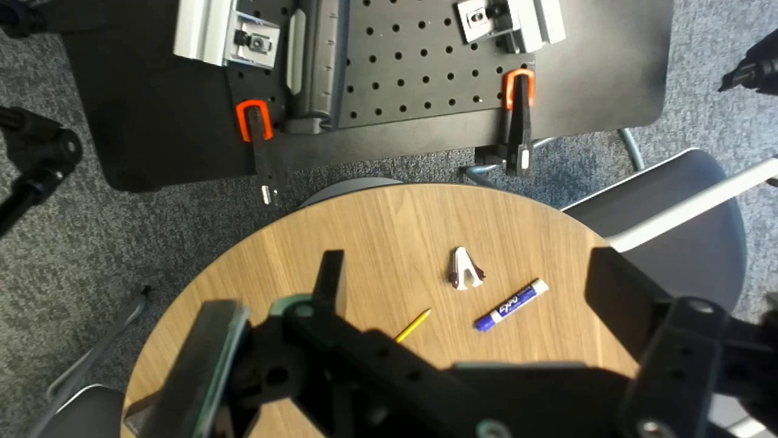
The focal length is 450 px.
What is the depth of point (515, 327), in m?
0.718
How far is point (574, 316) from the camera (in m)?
0.727
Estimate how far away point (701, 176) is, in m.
0.971
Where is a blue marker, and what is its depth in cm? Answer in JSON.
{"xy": [523, 297], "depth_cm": 69.0}
